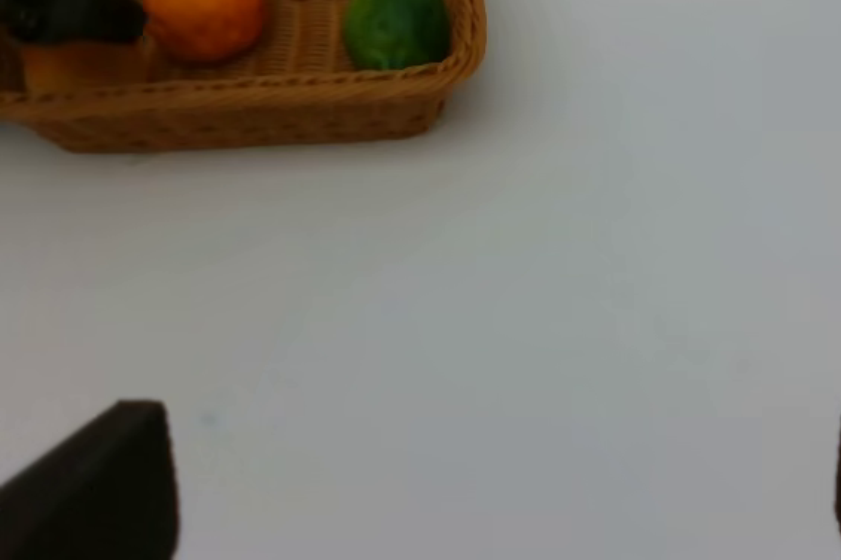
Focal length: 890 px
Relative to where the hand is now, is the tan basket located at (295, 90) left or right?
left
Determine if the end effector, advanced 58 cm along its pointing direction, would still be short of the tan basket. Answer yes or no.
No
